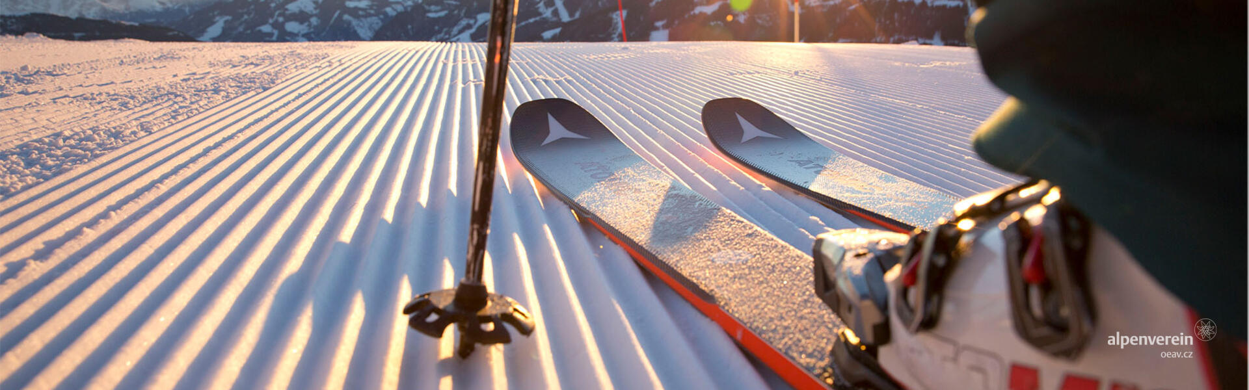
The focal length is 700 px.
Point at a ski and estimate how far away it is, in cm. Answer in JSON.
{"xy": [819, 168], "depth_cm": 82.9}
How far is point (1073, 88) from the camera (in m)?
0.33
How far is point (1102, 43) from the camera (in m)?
0.31
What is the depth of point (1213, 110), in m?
0.29
